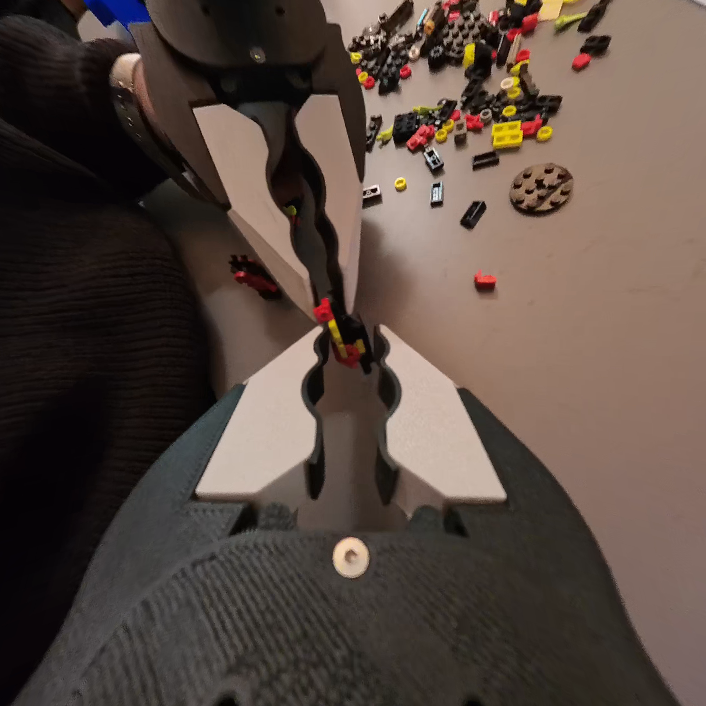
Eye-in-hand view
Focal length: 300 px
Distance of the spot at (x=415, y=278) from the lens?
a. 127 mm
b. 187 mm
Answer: b.
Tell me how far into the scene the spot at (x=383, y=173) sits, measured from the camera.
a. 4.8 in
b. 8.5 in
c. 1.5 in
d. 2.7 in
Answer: b.
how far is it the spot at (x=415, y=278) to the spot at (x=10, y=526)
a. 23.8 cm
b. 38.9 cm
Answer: a.
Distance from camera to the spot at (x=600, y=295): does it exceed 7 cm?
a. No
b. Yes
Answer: b.
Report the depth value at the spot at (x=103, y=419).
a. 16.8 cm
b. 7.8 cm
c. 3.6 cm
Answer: a.
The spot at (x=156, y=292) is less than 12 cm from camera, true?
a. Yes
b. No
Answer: b.
